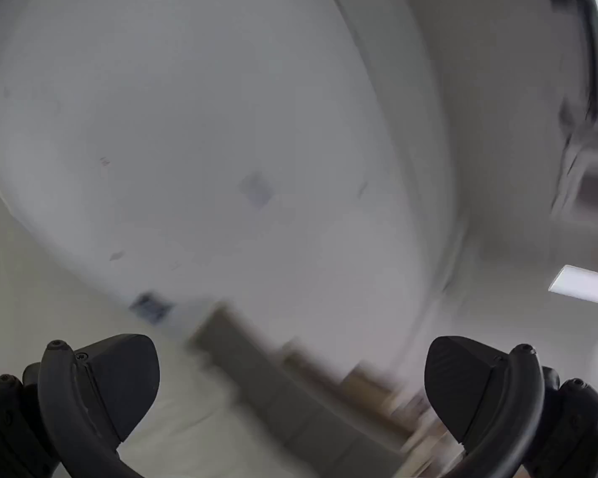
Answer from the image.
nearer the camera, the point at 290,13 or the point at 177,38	the point at 177,38
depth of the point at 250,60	1.14 meters
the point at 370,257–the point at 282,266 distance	1.23 meters
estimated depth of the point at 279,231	1.57 meters
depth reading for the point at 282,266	1.65 meters
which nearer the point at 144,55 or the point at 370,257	the point at 144,55
